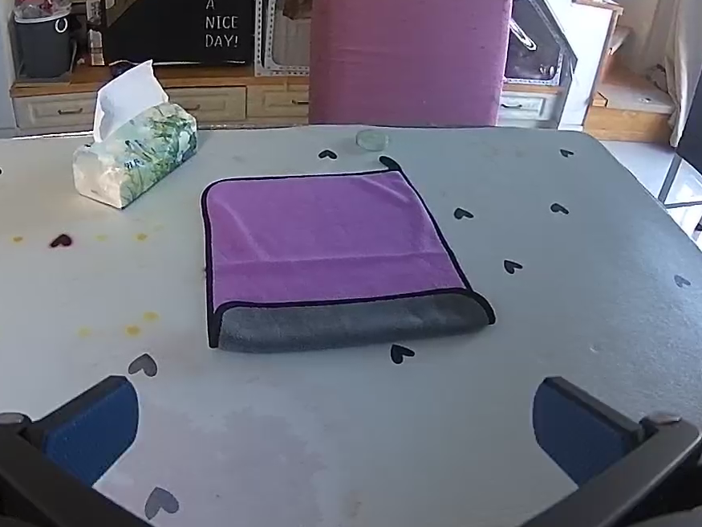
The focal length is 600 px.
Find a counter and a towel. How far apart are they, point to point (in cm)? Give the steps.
Counter: pixel (15, 283), depth ≈ 60.1 cm
Towel: pixel (328, 259), depth ≈ 68.0 cm
Offset across the image ≈ 35.1 cm
Depth offset = 68.0 − 60.1 = 7.9 cm
Distance = √(offset across the image² + depth offset²) = √(35.1² + 7.9²) = 36.0 cm
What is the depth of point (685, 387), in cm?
56.4
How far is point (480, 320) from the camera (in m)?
0.621
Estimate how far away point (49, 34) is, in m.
2.070
